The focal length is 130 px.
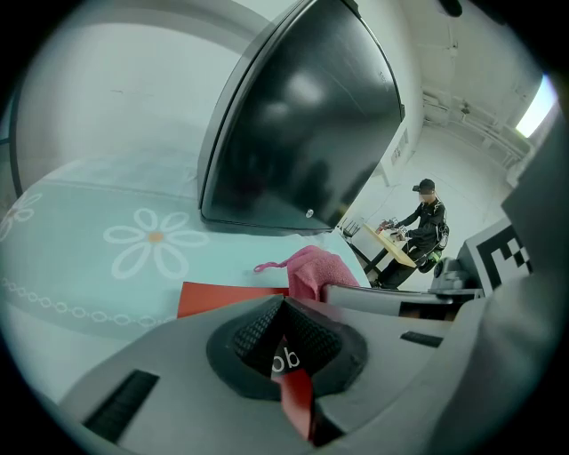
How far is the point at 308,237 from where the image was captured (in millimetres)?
354

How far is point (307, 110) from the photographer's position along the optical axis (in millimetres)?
154

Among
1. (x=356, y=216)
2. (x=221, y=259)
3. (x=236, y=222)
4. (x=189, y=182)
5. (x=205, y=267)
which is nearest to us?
(x=205, y=267)

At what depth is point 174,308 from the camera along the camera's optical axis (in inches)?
4.06

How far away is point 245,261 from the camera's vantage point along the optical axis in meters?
0.207

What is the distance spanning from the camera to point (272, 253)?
0.826ft

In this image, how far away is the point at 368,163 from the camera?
0.309m

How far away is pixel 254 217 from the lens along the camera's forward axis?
9.29 inches

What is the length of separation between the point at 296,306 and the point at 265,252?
0.162 m

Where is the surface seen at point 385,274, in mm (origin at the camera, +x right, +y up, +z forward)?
(1304, -595, 1429)

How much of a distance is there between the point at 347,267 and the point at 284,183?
161 millimetres

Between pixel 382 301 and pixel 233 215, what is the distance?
0.218m

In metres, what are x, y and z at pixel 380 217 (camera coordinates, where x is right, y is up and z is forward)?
(1.852, 0.201, 2.224)

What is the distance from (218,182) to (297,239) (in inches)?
8.86

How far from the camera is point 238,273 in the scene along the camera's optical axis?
0.601 feet

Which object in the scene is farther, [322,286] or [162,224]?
[162,224]

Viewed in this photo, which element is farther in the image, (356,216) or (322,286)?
(356,216)

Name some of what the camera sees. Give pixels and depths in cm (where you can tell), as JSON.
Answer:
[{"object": "person", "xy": [426, 223]}, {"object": "cloth", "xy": [316, 272], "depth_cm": 13.8}, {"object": "red cover", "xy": [221, 298], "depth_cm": 10.9}]
